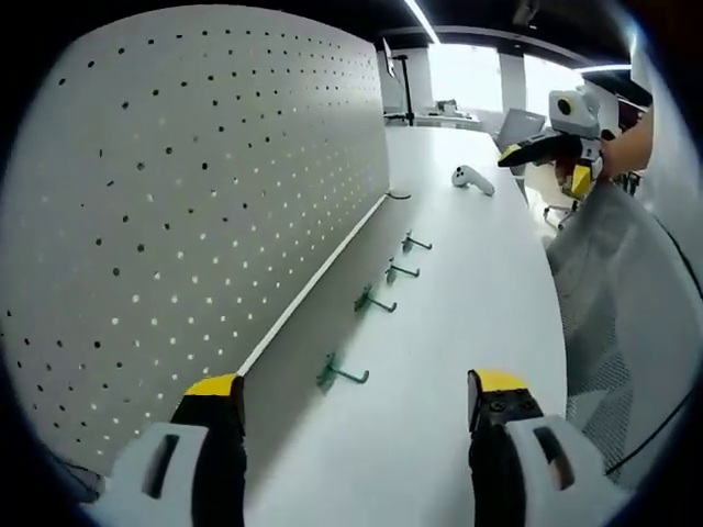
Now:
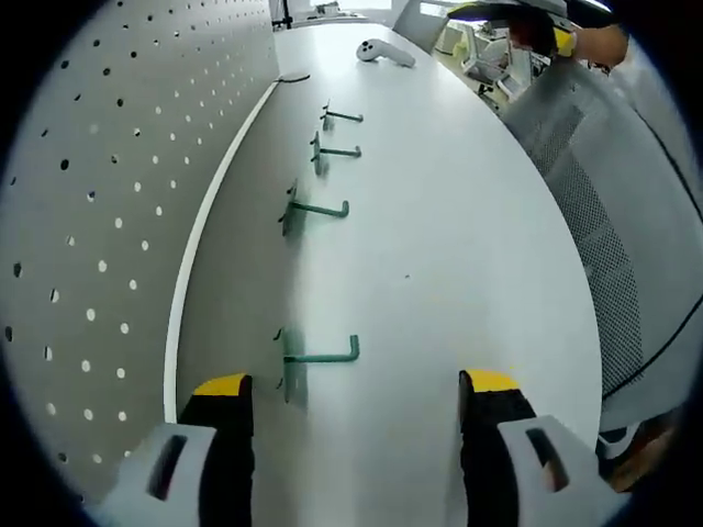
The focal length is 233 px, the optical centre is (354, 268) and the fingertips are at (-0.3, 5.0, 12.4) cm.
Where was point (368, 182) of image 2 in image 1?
[421, 294]
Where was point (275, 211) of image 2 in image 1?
[354, 296]
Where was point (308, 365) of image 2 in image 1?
[338, 375]
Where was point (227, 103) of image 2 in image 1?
[334, 205]
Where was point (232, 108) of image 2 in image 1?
[337, 211]
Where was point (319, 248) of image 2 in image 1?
[370, 325]
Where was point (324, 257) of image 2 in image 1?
[371, 330]
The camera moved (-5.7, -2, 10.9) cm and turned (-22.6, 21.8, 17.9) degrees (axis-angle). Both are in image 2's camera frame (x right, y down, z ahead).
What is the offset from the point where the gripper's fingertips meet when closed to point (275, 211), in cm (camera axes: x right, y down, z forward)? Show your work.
Match in image 1: (354, 296)
Lens distortion: too large to triangulate
Estimated depth ≈ 16.7 cm
Right of the camera ≈ -6.1 cm
Down from the camera ≈ -4.3 cm
Offset = (right, down, depth) - fingertips = (-6.1, -4.3, 16.7) - (-0.3, 5.0, 12.4) = (-5.8, -9.3, 4.3) cm
Between the fingers? no
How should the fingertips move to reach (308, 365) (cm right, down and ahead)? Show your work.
Match in image 1: (338, 375)
Lens distortion: too large to triangulate
Estimated depth ≈ 12.2 cm
Right of the camera ≈ -2.6 cm
Down from the camera ≈ 5.5 cm
Offset = (right, down, depth) - fingertips = (-2.6, 5.5, 12.2) - (-0.3, 5.0, 12.4) = (-2.3, 0.5, -0.2) cm
Between the fingers? maybe
